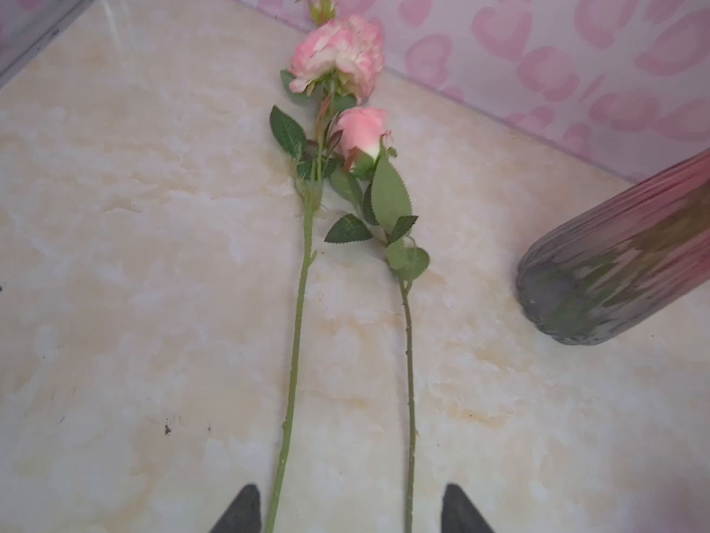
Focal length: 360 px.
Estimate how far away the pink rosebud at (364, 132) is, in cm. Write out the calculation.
Real size: about 4.0 cm
Endpoints: (341, 131), (384, 133)
Apparent size = sqrt((384 - 341)^2 + (133 - 131)^2) = 43 px
Depth = focal length * real size / apparent size = 360 * 4.0 / 43 = 33.5 cm
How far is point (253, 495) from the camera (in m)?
0.09
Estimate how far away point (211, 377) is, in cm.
25.2
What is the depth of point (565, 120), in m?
0.47
